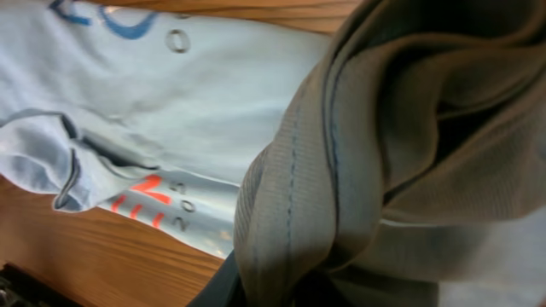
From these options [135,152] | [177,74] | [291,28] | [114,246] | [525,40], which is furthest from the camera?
[114,246]

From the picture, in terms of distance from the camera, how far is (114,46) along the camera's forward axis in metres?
0.198

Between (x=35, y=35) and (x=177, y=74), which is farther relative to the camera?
(x=35, y=35)

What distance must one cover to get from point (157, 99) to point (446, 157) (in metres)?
0.179

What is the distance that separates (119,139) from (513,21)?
246mm

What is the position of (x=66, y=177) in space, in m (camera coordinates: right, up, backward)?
(-0.180, -0.022, -0.242)

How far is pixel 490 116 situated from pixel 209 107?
15.3cm

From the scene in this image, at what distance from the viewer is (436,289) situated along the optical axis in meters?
0.165

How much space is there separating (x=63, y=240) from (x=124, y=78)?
29.1 centimetres

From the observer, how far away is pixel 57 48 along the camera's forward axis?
21.5cm

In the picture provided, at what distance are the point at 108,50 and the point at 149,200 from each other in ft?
0.415

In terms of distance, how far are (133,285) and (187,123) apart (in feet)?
0.838

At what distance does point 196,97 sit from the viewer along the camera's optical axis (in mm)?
182

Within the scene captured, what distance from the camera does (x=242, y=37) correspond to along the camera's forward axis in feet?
0.550

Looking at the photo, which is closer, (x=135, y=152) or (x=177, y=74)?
(x=177, y=74)

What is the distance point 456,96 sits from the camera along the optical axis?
0.407 ft

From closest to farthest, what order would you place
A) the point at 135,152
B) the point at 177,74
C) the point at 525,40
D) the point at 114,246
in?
1. the point at 525,40
2. the point at 177,74
3. the point at 135,152
4. the point at 114,246

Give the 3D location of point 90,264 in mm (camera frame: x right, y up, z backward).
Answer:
(-235, -147, -359)

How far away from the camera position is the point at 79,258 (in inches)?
14.36

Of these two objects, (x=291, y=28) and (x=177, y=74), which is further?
(x=177, y=74)

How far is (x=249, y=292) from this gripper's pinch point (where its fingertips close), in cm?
2.3

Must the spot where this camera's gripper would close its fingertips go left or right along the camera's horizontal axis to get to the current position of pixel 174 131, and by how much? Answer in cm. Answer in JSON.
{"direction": "left", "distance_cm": 6.8}

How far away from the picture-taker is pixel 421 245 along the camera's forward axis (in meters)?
0.156

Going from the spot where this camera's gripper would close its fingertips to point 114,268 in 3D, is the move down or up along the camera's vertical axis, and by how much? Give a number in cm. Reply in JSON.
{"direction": "down", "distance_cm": 10.8}

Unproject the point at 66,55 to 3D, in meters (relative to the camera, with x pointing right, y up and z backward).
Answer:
(-0.159, 0.076, -0.215)

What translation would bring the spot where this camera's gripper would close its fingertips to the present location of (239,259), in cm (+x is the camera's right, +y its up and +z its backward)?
(-0.8, 0.6, 2.0)

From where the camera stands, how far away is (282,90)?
0.551 feet
